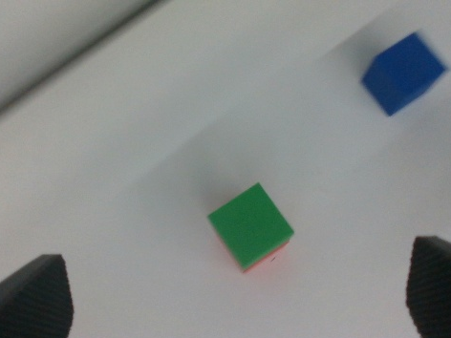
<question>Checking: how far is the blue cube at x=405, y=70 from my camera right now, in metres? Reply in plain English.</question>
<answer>Seen from the camera, the blue cube at x=405, y=70 lies at a depth of 0.412 metres.</answer>
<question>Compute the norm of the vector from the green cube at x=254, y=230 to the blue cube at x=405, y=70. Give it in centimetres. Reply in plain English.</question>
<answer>The distance of the green cube at x=254, y=230 from the blue cube at x=405, y=70 is about 22.6 centimetres.</answer>
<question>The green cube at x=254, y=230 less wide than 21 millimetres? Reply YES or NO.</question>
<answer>NO</answer>
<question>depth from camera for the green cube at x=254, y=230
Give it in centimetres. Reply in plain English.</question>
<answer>The green cube at x=254, y=230 is at a depth of 31.8 centimetres.</answer>
